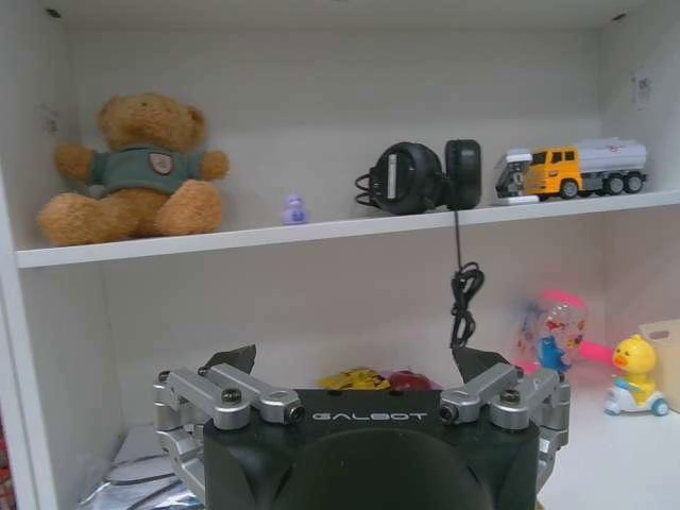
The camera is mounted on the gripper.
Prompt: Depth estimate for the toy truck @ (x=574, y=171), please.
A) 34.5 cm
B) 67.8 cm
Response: B

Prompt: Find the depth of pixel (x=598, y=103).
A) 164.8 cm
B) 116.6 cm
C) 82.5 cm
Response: C

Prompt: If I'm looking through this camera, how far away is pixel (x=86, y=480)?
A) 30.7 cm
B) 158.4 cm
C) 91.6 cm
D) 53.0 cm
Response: D

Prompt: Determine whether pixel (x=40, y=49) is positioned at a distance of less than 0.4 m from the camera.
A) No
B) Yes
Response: A

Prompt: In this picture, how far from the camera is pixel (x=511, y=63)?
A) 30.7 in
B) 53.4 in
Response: A

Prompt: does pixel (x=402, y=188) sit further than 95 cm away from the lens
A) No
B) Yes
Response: A

